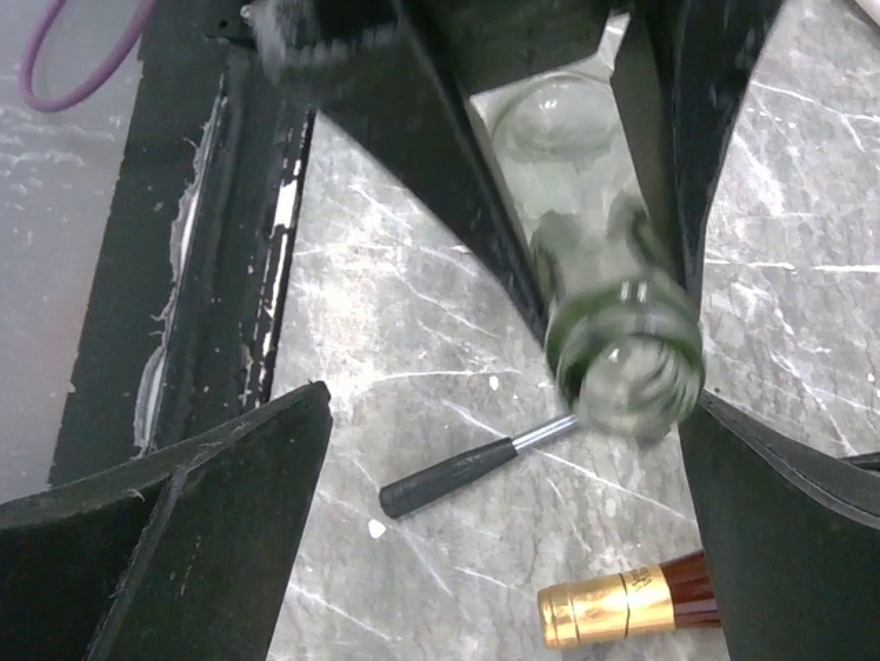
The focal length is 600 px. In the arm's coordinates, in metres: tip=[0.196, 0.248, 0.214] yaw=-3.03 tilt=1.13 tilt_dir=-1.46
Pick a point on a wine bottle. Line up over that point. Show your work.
Wine bottle: at (648, 599)
Where the gripper would land: (515, 448)
Error right in the picture: about 0.063 m
Error up in the picture: about -0.073 m
Picture right, in the arm's axes = (cos(yaw), sin(yaw)) = (cos(-3.03), sin(-3.03)) = (-0.994, -0.111)
Picture up, in the arm's axes = (-sin(yaw), cos(yaw)) = (0.111, -0.994)
Move = error right * picture right + error up * picture up = 0.063 * (-0.994, -0.111) + (-0.073) * (0.111, -0.994) = (-0.071, 0.066) m
New position = tip + move = (0.196, 0.248) + (-0.071, 0.066) = (0.125, 0.314) m
Length of the move = sqrt((-0.071)^2 + 0.066^2) = 0.097 m
Lined up before moving (within 0.02 m)? 0.097 >= 0.02, so no
